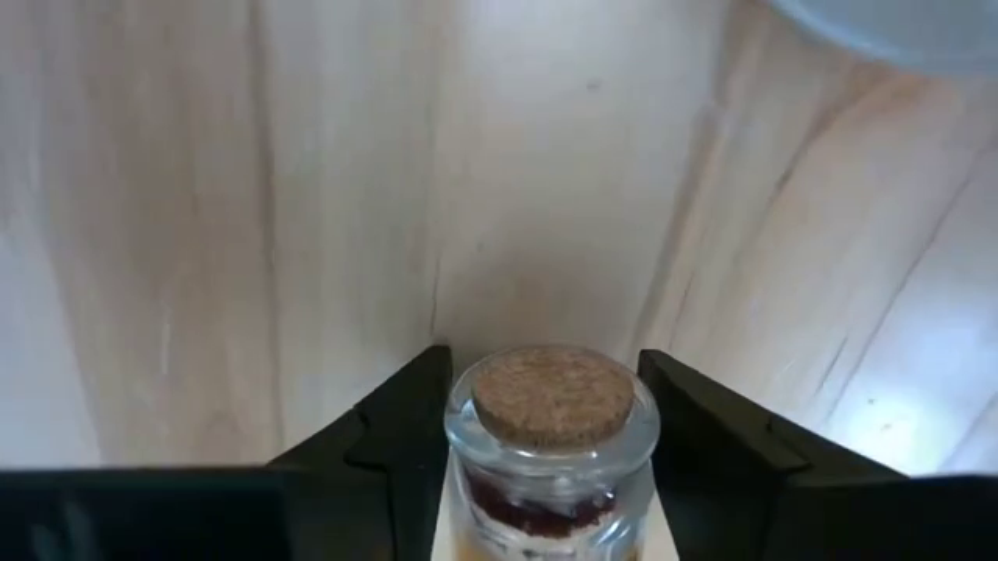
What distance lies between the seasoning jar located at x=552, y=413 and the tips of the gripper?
1.1 in
